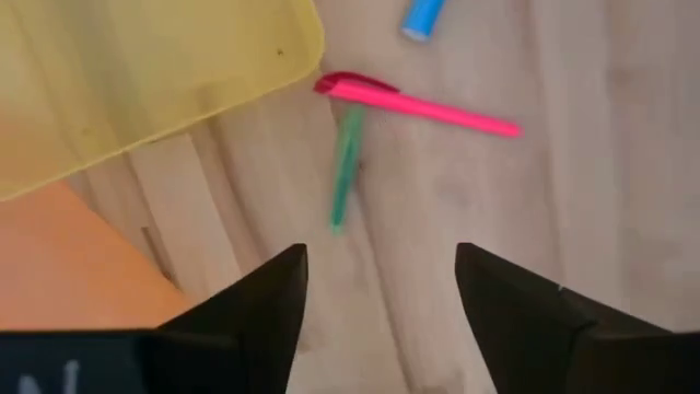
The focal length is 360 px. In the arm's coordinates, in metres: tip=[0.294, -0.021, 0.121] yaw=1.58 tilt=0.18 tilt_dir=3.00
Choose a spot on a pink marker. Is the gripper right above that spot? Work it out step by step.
Pink marker: at (351, 87)
Spot straight below the gripper: (363, 194)
Offset right in the image ≈ -0.008 m
Offset up in the image ≈ 0.069 m
Image right, in the arm's axes = (cos(yaw), sin(yaw)) = (cos(1.58), sin(1.58)) = (-0.009, 1.000)
Image up, in the arm's axes = (-sin(yaw), cos(yaw)) = (-1.000, -0.009)
Move = offset right * image right + offset up * image up = -0.008 * (-0.009, 1.000) + 0.069 * (-1.000, -0.009) = (-0.069, -0.009) m
New position = tip + move = (0.294, -0.021) + (-0.069, -0.009) = (0.225, -0.030) m
Length of the move = sqrt((-0.069)^2 + (-0.009)^2) = 0.070 m
Lined up (within 0.02 m)? 0.070 >= 0.02, so no
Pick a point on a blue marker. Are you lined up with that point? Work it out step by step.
Blue marker: at (417, 34)
Spot straight below the gripper: (363, 194)
Offset right in the image ≈ 0.032 m
Offset up in the image ≈ 0.099 m
Image right, in the arm's axes = (cos(yaw), sin(yaw)) = (cos(1.58), sin(1.58)) = (-0.009, 1.000)
Image up, in the arm's axes = (-sin(yaw), cos(yaw)) = (-1.000, -0.009)
Move = offset right * image right + offset up * image up = 0.032 * (-0.009, 1.000) + 0.099 * (-1.000, -0.009) = (-0.099, 0.031) m
New position = tip + move = (0.294, -0.021) + (-0.099, 0.031) = (0.195, 0.010) m
Length of the move = sqrt((-0.099)^2 + 0.031^2) = 0.104 m
Lined up (within 0.02 m)? 0.104 >= 0.02, so no
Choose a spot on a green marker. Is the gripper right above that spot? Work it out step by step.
Green marker: at (351, 127)
Spot straight below the gripper: (363, 194)
Offset right in the image ≈ -0.008 m
Offset up in the image ≈ 0.045 m
Image right, in the arm's axes = (cos(yaw), sin(yaw)) = (cos(1.58), sin(1.58)) = (-0.009, 1.000)
Image up, in the arm's axes = (-sin(yaw), cos(yaw)) = (-1.000, -0.009)
Move = offset right * image right + offset up * image up = -0.008 * (-0.009, 1.000) + 0.045 * (-1.000, -0.009) = (-0.045, -0.008) m
New position = tip + move = (0.294, -0.021) + (-0.045, -0.008) = (0.249, -0.029) m
Length of the move = sqrt((-0.045)^2 + (-0.008)^2) = 0.046 m
Lined up (within 0.02 m)? 0.046 >= 0.02, so no
